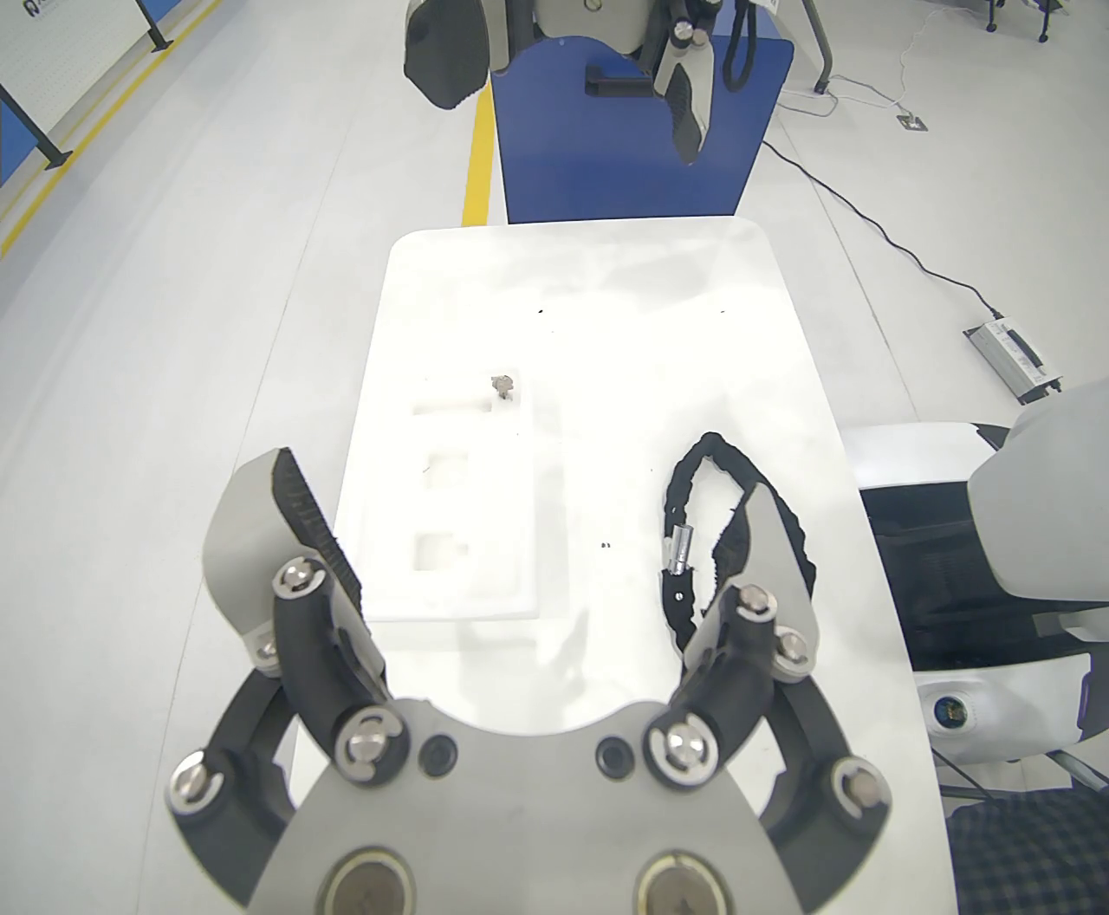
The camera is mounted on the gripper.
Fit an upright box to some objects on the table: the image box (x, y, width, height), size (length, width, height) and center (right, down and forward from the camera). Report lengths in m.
1. white foam tray: [359, 365, 177, 256], [0.287, 0.175, 0.038], [-0.111, 0.029, 0.454] m

